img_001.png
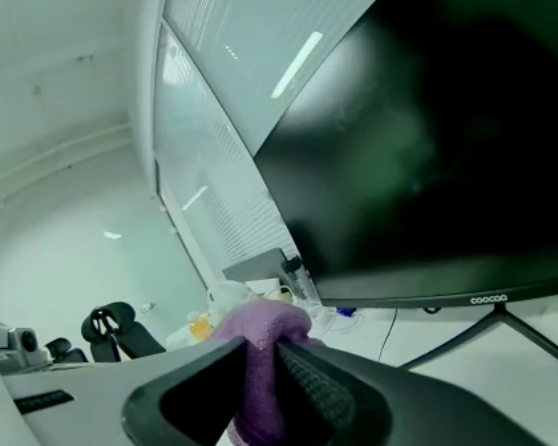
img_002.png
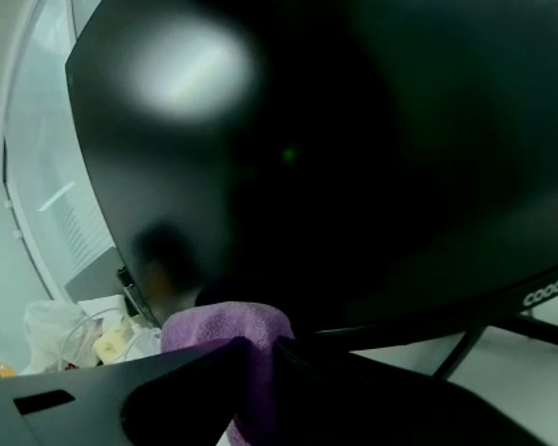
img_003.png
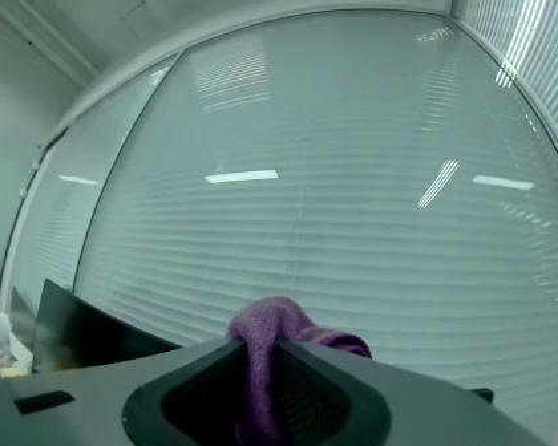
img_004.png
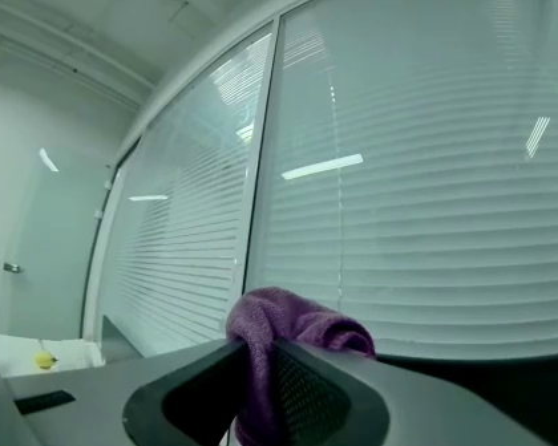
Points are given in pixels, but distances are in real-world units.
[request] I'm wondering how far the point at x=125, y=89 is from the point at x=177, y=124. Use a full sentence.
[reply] Between the point at x=177, y=124 and the point at x=125, y=89, the distance is 208.2 centimeters.
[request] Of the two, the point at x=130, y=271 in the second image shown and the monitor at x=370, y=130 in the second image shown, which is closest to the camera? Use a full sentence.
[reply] From the camera's viewpoint, the closer of the point at x=130, y=271 in the second image shown and the monitor at x=370, y=130 in the second image shown is the monitor at x=370, y=130 in the second image shown.
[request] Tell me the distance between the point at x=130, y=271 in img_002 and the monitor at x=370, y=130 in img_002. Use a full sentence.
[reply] The point at x=130, y=271 in img_002 and the monitor at x=370, y=130 in img_002 are 21.5 centimeters apart.
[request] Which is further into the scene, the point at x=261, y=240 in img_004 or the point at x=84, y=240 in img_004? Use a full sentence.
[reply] Of the point at x=261, y=240 in img_004 and the point at x=84, y=240 in img_004, the more remote from the camera is the point at x=84, y=240 in img_004.
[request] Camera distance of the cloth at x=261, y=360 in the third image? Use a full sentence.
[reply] The depth of the cloth at x=261, y=360 in the third image is 9.4 centimeters.
